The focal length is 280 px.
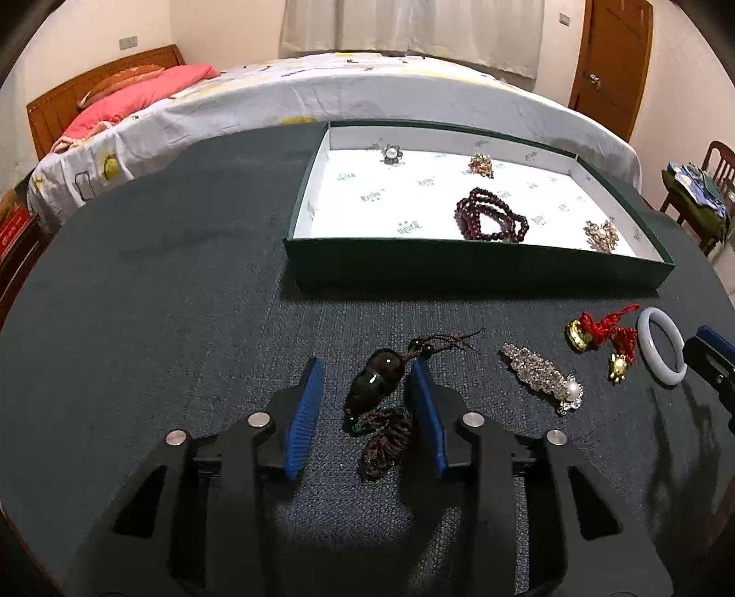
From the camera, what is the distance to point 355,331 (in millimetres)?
141

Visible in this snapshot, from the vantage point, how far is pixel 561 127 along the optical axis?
0.402m

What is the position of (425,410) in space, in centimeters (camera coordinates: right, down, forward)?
(1.8, 3.7, 8.5)

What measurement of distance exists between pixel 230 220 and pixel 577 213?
0.329m

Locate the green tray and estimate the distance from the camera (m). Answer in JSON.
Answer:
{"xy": [460, 276], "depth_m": 0.151}

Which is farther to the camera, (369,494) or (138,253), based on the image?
(138,253)

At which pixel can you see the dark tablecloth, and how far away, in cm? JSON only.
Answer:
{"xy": [152, 322], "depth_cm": 13.9}

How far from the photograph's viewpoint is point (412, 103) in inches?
16.43

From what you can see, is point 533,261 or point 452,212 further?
point 452,212

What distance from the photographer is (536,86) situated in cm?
129.7

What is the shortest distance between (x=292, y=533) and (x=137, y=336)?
14.2 centimetres

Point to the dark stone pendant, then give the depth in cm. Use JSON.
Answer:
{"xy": [375, 379], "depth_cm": 11.3}

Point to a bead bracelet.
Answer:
[492, 221]

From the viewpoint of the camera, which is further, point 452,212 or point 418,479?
point 452,212

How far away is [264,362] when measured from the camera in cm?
12.8

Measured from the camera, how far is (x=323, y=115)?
1.421 ft

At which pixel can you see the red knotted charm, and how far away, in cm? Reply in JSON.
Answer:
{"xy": [607, 333], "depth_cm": 13.0}

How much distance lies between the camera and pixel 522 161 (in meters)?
0.285

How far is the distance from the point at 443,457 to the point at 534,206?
247 mm

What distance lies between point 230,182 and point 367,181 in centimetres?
13.6

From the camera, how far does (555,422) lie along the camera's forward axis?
10.7 centimetres

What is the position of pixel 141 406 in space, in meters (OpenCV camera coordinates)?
(-0.120, 0.058, 0.106)
